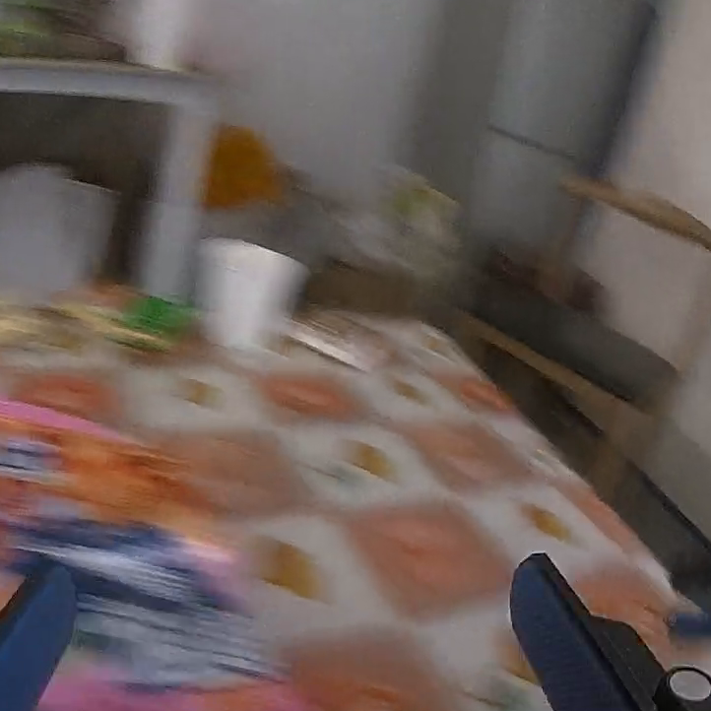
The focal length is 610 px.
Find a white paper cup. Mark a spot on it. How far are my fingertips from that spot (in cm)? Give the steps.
Where the fingertips would meet: pixel (294, 562), depth: about 13.1 cm
White paper cup: pixel (250, 287), depth: about 52.2 cm
Forward = object depth - fingertip depth = 52.2 - 13.1 = 39.1 cm
Right of the fingertips: about -3.9 cm
Down from the fingertips: about -13.8 cm
Straight-line distance = sqrt(forward^2 + right^2 + down^2) = sqrt(39.1^2 + (-3.9)^2 + (-13.8)^2) = 41.6 cm
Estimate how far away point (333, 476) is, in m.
0.409
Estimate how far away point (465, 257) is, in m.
1.840
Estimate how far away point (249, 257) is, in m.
0.557
